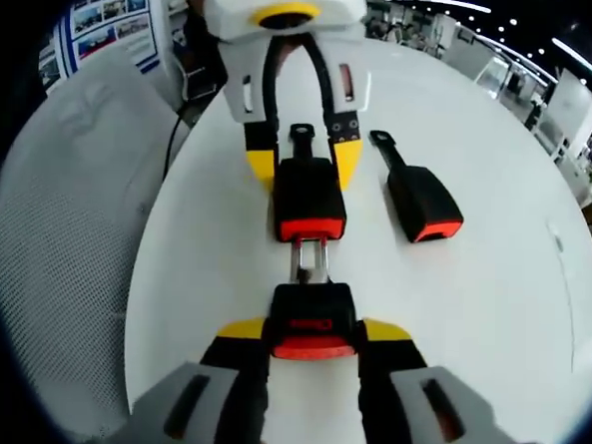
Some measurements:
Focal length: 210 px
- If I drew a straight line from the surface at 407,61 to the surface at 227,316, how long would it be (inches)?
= 39.1
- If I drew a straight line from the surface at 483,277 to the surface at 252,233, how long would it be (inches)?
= 8.4
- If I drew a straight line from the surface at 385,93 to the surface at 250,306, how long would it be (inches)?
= 16.2
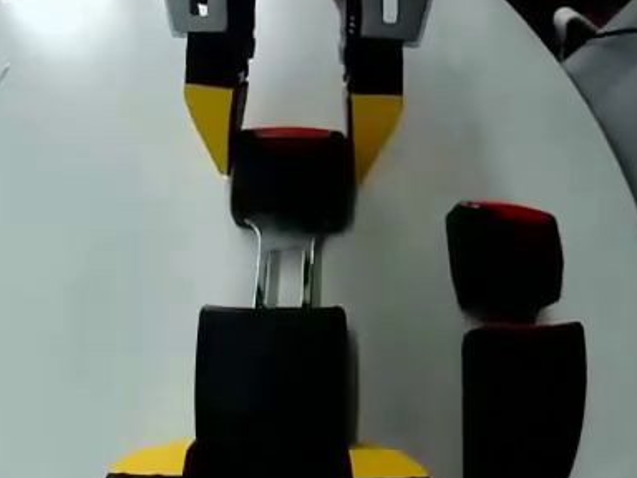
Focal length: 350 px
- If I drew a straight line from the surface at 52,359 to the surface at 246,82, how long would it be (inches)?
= 6.0
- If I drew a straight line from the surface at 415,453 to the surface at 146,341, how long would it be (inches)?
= 4.6
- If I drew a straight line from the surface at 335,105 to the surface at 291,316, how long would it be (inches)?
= 5.0
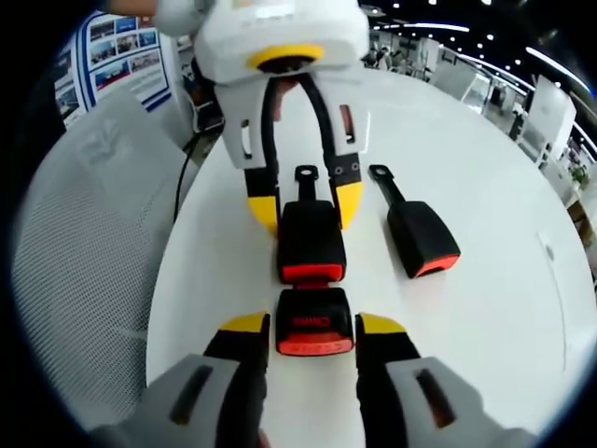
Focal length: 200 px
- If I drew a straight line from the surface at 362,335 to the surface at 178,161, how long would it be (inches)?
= 11.7
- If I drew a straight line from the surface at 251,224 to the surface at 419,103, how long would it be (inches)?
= 27.2
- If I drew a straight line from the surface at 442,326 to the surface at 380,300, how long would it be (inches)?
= 2.5
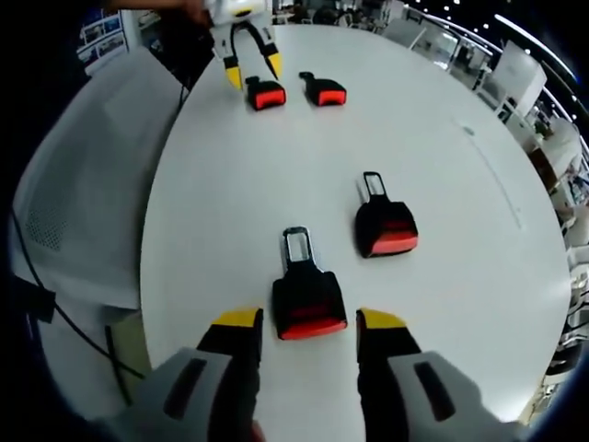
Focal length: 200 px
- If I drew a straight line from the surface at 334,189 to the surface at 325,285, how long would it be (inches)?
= 4.0
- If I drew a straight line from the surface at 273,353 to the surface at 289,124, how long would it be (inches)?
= 10.0
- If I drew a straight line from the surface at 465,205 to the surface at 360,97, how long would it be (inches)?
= 9.8
